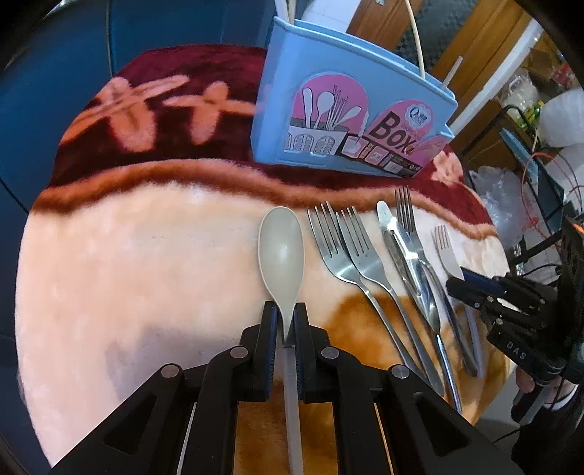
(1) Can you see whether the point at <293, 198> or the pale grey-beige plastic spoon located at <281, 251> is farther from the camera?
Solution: The point at <293, 198>, it's more distant.
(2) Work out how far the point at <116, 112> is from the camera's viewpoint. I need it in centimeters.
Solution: Estimated at 14.8 centimeters.
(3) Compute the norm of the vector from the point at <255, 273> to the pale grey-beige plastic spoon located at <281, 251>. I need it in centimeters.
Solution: Roughly 2.0 centimeters in a straight line.
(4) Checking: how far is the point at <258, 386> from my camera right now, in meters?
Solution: Looks like 0.067 meters.
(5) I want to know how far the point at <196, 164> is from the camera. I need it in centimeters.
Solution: 14.7 centimeters or so.
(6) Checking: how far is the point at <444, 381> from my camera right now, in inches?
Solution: 5.1 inches, roughly.
